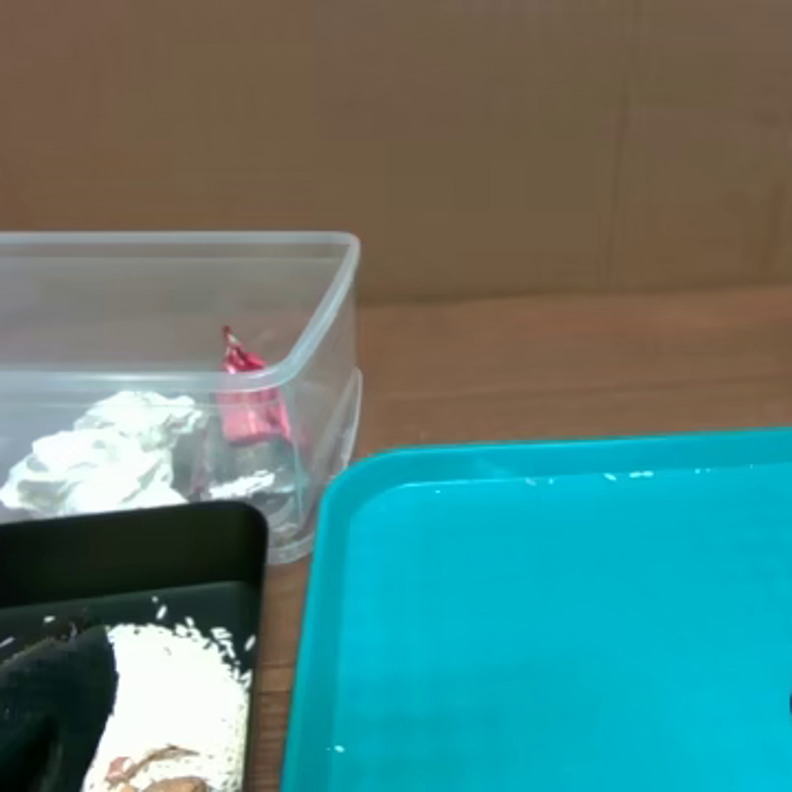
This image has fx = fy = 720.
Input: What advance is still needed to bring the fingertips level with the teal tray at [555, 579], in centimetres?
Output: 19 centimeters
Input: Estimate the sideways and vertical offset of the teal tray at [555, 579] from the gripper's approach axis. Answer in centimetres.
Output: 4 centimeters to the right, then 15 centimeters down
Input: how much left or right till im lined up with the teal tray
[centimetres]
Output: 4 centimeters to the right
